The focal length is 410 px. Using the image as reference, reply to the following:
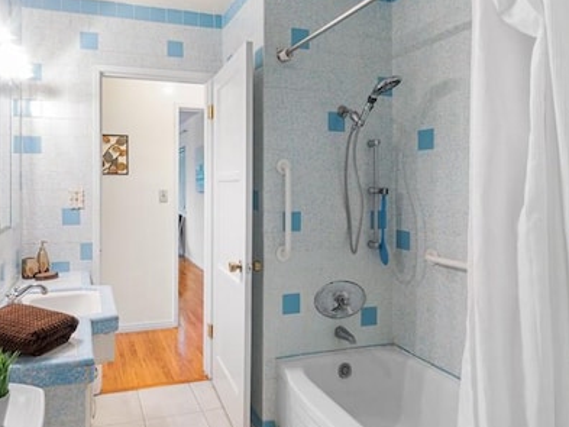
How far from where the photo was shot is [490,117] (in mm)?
996

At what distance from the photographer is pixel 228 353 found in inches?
91.6

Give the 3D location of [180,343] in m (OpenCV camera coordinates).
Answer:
(-0.83, 1.01, 3.25)

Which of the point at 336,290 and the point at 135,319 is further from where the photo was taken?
the point at 135,319

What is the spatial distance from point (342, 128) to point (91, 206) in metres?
1.57

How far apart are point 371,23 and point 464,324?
5.18 ft

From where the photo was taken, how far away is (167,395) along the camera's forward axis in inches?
97.7

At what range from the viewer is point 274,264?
215 cm

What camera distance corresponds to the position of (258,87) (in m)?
2.13

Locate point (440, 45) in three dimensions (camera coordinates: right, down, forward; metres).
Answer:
(0.73, -0.81, 2.06)

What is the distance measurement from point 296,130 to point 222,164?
0.50 meters

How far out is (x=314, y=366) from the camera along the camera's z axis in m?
2.20

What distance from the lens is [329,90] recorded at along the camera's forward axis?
2.21 meters

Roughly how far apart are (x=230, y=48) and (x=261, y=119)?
0.73 metres

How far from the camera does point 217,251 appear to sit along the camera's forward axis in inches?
98.5

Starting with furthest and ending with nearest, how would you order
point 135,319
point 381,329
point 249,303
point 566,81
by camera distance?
point 135,319
point 381,329
point 249,303
point 566,81

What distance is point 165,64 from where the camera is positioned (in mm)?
2503

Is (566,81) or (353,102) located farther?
(353,102)

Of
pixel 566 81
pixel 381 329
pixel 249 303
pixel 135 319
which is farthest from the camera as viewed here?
pixel 135 319

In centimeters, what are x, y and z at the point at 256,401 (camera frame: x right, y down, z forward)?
(-16, 98, 227)

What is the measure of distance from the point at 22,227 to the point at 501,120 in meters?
2.40

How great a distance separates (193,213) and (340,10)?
464 cm
